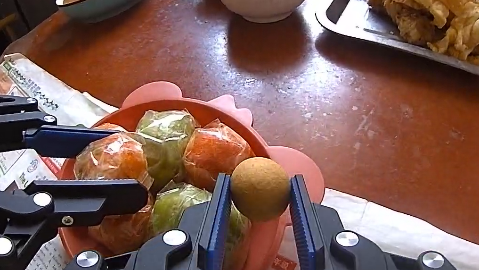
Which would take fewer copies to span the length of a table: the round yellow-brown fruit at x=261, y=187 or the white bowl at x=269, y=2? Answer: The white bowl
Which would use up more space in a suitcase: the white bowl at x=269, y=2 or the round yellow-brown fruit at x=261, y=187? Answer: The white bowl
